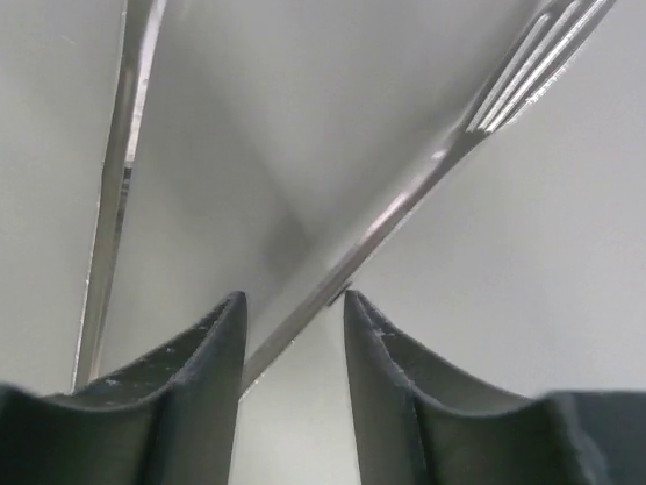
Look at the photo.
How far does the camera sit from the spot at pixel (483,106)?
0.156 metres
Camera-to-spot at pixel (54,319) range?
0.165 metres
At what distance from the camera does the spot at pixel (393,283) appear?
0.169 metres
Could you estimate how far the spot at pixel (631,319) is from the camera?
0.179 metres
